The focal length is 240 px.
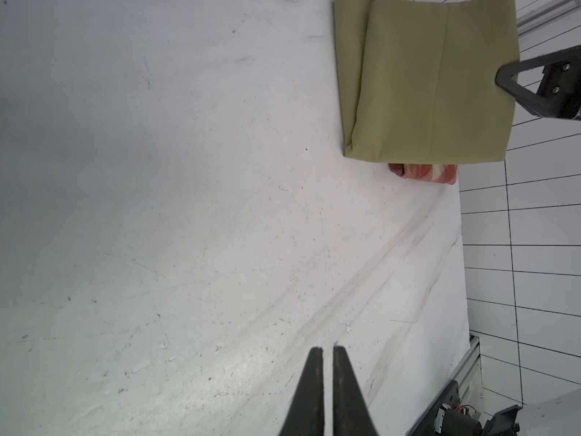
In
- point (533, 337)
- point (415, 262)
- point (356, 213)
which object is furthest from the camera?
point (533, 337)

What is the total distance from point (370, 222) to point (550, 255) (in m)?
0.512

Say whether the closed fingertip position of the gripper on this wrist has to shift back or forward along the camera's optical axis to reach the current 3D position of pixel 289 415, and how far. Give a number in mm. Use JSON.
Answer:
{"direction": "back", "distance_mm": 30}

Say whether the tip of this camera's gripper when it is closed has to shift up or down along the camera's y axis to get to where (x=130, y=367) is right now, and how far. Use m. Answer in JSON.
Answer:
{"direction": "down", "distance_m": 0.037}

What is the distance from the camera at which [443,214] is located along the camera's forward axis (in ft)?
1.705

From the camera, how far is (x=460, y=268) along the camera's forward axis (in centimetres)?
57.3

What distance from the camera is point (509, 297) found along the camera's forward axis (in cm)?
55.9

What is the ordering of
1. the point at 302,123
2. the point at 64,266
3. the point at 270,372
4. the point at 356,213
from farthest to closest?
the point at 356,213 → the point at 302,123 → the point at 270,372 → the point at 64,266

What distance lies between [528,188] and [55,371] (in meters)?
0.802

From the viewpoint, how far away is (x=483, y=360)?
61.1 cm

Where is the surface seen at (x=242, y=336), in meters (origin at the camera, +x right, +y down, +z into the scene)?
(-0.039, 0.094, 0.214)

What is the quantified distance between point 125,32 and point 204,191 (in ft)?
0.352

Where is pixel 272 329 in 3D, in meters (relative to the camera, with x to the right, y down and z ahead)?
(-0.015, 0.097, 0.231)

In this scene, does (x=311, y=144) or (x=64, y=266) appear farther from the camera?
(x=311, y=144)

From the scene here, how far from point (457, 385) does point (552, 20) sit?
781mm

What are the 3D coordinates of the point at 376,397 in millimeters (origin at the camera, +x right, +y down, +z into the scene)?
(119, 232, 325)

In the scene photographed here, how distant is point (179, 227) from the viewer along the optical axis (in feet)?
0.622

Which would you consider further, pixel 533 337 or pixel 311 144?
pixel 533 337

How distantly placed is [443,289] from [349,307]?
32.1cm

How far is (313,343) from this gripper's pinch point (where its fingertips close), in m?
0.184

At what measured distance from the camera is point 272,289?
0.770 ft

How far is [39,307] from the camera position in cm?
14.6

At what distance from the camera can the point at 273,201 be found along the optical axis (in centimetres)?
24.1

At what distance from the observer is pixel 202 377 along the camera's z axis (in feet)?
0.632

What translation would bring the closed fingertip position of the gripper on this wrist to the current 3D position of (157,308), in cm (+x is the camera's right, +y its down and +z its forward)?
(-10.1, 0.7, 8.3)

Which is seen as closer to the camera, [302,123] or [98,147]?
[98,147]

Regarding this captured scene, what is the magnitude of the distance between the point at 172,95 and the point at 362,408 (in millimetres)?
211
